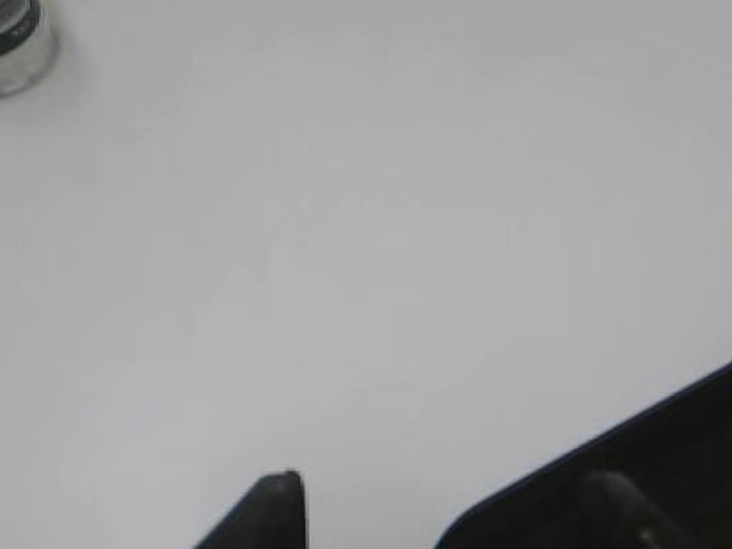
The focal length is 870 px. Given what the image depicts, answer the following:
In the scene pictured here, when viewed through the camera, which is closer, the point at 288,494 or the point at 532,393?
the point at 288,494

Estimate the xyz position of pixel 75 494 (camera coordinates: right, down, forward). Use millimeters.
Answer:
(-107, 81, 330)

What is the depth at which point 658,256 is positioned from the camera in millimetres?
389

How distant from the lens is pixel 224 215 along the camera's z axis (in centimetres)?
39.3

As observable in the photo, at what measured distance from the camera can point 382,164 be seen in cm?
41.0

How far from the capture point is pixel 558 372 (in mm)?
359

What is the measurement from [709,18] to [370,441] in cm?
29.8

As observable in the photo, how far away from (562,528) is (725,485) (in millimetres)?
213

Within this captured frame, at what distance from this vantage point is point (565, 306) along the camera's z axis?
1.229 feet

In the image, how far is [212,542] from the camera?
0.10m

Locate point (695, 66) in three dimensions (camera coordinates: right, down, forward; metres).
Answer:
(0.170, -0.107, 0.447)

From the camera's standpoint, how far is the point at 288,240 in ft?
1.27

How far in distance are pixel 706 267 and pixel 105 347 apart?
0.856 ft

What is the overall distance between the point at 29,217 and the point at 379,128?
0.16m

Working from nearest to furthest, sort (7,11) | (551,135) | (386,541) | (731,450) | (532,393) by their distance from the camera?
(386,541)
(532,393)
(7,11)
(551,135)
(731,450)

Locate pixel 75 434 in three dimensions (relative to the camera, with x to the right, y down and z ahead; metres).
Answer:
(-0.110, 0.061, 0.341)

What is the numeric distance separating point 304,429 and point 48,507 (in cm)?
9.6

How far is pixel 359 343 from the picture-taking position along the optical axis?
0.36 meters

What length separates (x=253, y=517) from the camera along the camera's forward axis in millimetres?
102

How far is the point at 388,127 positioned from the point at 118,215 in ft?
0.43

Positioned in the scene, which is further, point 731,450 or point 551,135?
point 731,450

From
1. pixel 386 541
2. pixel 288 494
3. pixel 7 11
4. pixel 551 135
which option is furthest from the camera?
pixel 551 135

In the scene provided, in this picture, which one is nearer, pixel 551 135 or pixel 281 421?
pixel 281 421
